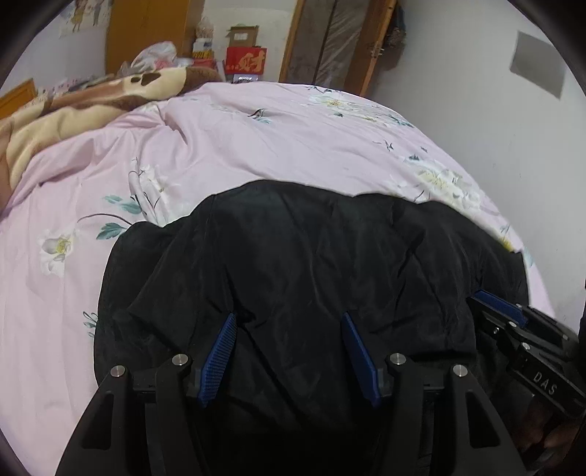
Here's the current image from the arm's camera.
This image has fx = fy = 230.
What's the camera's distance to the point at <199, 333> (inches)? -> 4.2 in
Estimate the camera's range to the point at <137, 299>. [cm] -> 11.2 cm
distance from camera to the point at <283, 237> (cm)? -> 14.1 cm
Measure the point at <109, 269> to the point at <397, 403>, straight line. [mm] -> 191 mm
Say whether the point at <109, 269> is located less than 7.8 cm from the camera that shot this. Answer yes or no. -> no
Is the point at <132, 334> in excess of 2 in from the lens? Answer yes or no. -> yes
